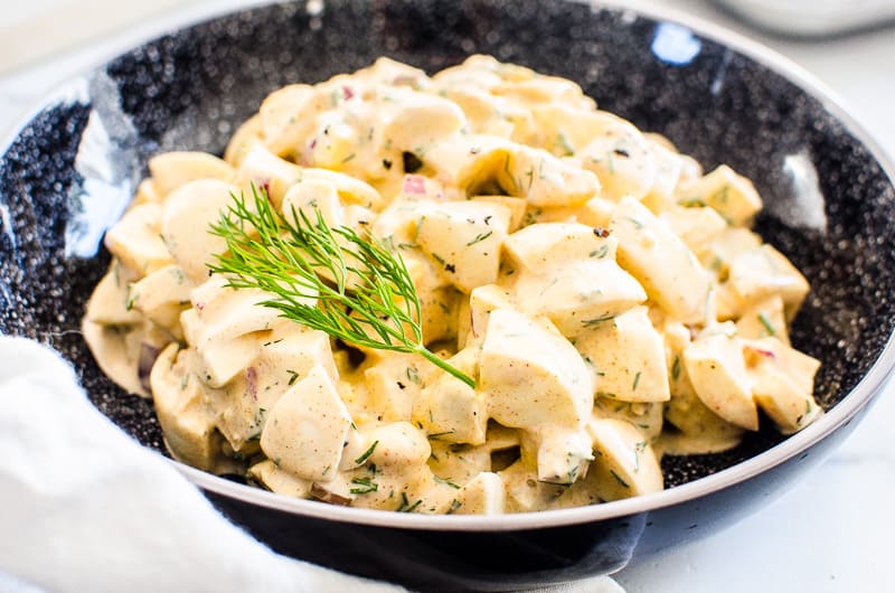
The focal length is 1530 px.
Let me know the depth of the fresh dill sprig seen at (324, 276). Give it in centimeters. Reply in plain English.
=> Roughly 30.8 centimetres from the viewpoint.
Say the depth of the spot at (388, 419). Give it in centimeters. Reply in plain English.
=> The camera is 29.9 centimetres from the spot at (388, 419).
how far is it the fresh dill sprig seen at (324, 276) to the spot at (388, 419)
Give it in centimeters. Reply in plain English.
=> About 3.2 centimetres apart.
How much more distant than the spot at (48, 215) is the spot at (363, 48)? Give it in centimeters. Reply in plain English.
=> Approximately 7.2 centimetres.
What's the 3D distance the spot at (363, 48) to the spot at (48, 215)? Give it in centimeters. Reply in plain English.
=> 11.0 centimetres or so.
